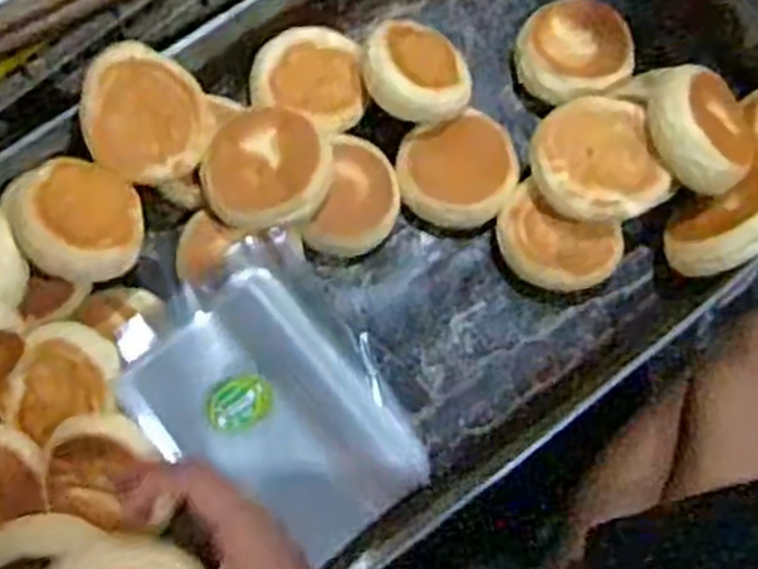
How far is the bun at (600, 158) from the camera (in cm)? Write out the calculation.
Opposite edges: (531, 174), (670, 174)
Physical span ≈ 10.3 cm
Span in pixels = 670 - 531 = 139 px
Focal length ≈ 910 px
Distance = focal length · physical span / span in pixels = 910 · 10.3 / 139 = 67.4 cm
